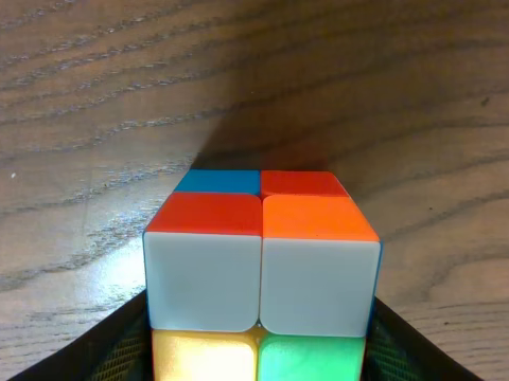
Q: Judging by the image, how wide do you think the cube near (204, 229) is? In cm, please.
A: 2.5 cm
